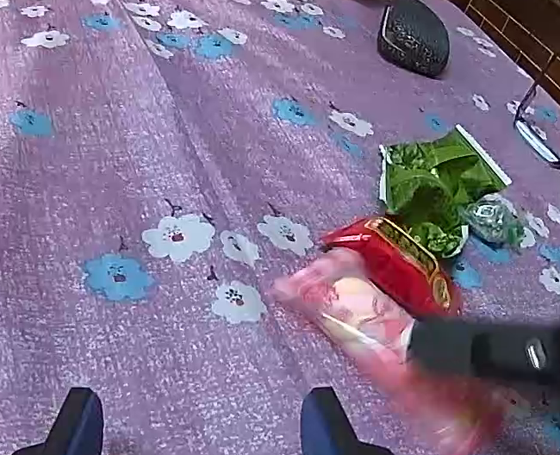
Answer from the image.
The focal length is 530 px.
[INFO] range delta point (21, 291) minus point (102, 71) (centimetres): -10.7
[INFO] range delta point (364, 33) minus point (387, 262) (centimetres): 24.9
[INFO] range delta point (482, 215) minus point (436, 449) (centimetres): 10.3
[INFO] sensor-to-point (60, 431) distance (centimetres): 9.3
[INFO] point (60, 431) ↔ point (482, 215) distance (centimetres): 24.3
